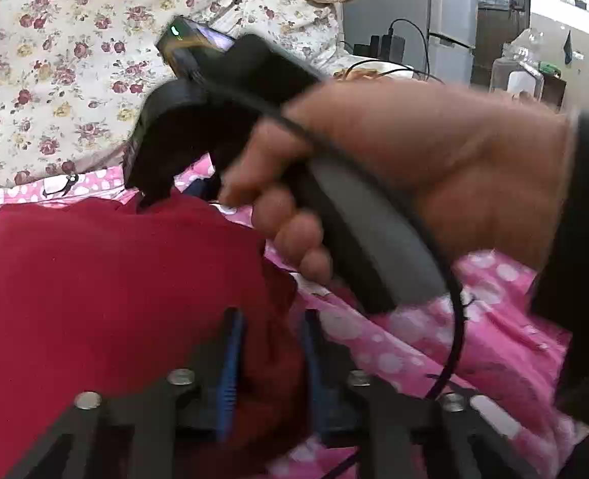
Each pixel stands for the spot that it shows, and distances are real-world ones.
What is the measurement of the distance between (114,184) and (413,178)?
36.6 centimetres

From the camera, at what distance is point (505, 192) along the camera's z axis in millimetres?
91

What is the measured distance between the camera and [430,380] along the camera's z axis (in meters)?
0.13

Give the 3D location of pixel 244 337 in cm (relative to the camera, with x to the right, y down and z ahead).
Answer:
(-1.8, 3.5, 10.7)

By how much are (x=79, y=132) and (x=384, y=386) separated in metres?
0.44

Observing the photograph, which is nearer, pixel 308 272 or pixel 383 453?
pixel 383 453

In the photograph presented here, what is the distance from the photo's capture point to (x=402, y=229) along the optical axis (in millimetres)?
113

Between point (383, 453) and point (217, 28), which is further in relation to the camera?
point (217, 28)

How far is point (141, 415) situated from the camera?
0.06m

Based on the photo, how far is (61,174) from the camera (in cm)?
30.8

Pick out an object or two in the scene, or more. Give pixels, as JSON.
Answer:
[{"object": "red cloth", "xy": [111, 304]}]

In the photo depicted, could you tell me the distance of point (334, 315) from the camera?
0.17 metres

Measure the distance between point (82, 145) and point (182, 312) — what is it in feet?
1.14

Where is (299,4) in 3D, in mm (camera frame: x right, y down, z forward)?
(21, -503, 532)

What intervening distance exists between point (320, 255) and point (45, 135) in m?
0.41

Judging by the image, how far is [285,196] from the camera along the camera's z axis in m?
0.14

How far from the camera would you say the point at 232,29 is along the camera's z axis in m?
0.46

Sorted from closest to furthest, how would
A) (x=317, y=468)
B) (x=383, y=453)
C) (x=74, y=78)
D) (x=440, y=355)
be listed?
(x=383, y=453) < (x=317, y=468) < (x=440, y=355) < (x=74, y=78)
